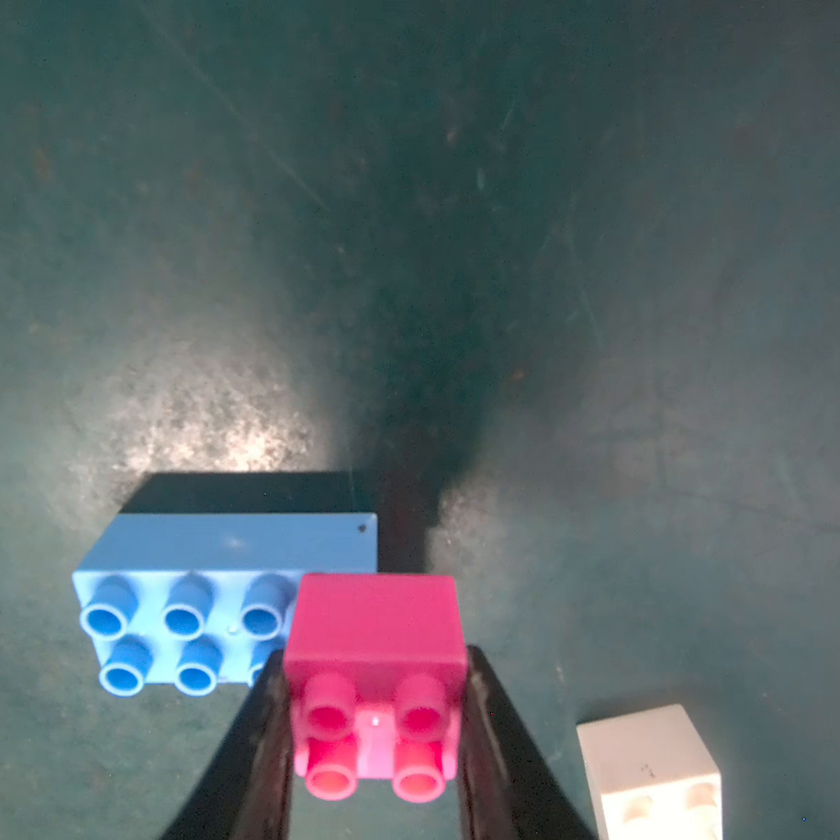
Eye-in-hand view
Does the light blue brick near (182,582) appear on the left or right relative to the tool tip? left
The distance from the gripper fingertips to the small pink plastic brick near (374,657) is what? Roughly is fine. about 2 cm
